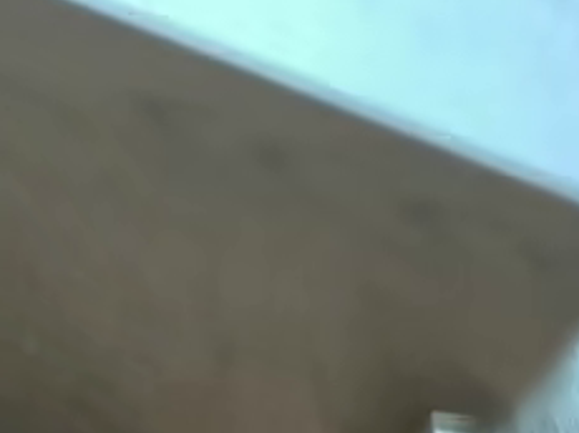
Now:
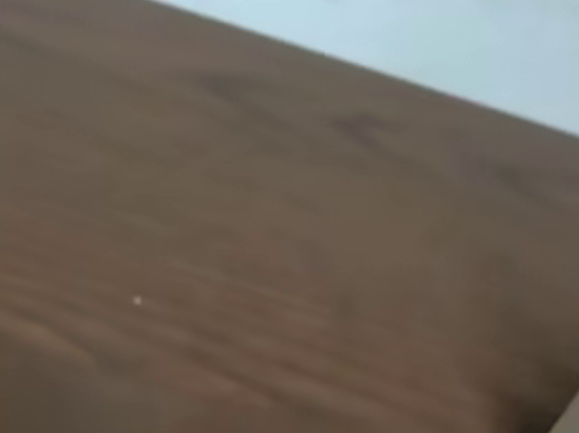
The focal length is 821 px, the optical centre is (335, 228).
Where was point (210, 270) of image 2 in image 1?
[104, 312]
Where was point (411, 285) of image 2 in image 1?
[297, 332]
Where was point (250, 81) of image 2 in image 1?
[182, 106]
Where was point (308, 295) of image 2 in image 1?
[194, 341]
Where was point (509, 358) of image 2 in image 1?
[375, 411]
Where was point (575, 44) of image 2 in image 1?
[504, 88]
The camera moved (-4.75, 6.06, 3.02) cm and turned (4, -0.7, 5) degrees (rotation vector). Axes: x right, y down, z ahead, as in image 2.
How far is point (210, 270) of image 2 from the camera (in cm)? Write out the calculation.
In image 1: (104, 312)
Lens distortion: small
Corrected for the turn = (104, 312) rotated by (-4, 0.7, -5) degrees = (123, 390)
Shift in y = 390 - 270 = 120 px
Pixels from centre = 390 - 228 = 162 px
Depth = (focal length * move down - pixels from centre * move ahead) / shift = (821 * 6.06 - 162 * 3.02) / 120 = (4975.26 - 489.24) / 120 = 4486.02 / 120 = 37.4 cm
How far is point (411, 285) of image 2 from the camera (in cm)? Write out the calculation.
In image 1: (297, 332)
Lens distortion: small
Corrected for the turn = (297, 332) rotated by (-4, 0.7, -5) degrees = (318, 393)
Shift in y = 393 - 285 = 108 px
Pixels from centre = 393 - 228 = 165 px
Depth = (focal length * move down - pixels from centre * move ahead) / shift = (821 * 6.06 - 165 * 3.02) / 108 = (4975.26 - 498.3) / 108 = 4476.96 / 108 = 41.5 cm
